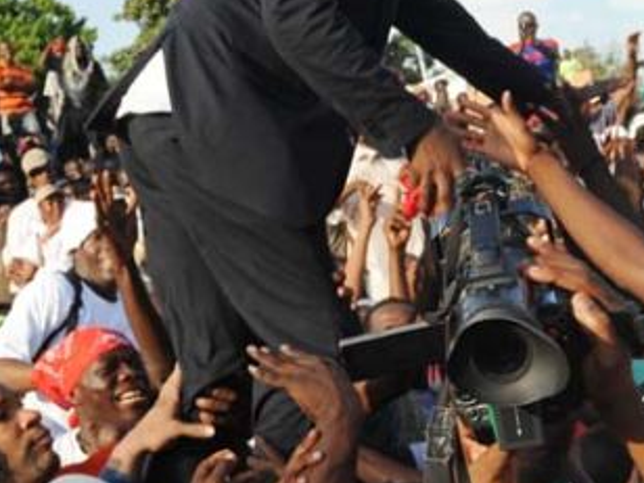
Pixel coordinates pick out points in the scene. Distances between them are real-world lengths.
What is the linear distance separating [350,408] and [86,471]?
1.00 m

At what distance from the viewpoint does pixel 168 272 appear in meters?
4.09

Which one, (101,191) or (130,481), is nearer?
(130,481)

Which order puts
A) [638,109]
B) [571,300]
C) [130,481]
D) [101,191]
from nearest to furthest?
[571,300] → [130,481] → [101,191] → [638,109]

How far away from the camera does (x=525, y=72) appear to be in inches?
173

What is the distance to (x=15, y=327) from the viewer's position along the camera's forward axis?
6736mm

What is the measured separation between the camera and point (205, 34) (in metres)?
3.93

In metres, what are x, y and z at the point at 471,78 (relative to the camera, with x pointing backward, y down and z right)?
(-4.42, -0.41, 0.38)

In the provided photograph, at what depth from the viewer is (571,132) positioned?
14.7ft

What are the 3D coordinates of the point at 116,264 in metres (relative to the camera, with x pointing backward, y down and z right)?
(-4.81, 0.06, -0.56)

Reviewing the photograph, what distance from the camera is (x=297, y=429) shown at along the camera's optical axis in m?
4.02

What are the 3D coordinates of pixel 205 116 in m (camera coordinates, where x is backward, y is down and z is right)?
(-3.90, -0.28, -0.26)

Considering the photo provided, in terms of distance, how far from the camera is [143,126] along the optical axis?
4055 millimetres

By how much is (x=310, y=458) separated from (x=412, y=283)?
15.0ft

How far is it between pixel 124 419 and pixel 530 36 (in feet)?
33.1

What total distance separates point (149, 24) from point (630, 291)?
47.3m

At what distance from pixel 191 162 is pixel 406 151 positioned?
2.07 feet

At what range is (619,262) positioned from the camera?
173 inches

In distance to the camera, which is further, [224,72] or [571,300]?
[224,72]

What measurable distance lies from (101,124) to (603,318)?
7.09ft

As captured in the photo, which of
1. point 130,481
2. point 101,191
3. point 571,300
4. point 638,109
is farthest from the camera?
point 638,109

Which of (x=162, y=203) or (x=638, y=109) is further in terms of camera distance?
(x=638, y=109)

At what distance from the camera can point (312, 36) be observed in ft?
11.8
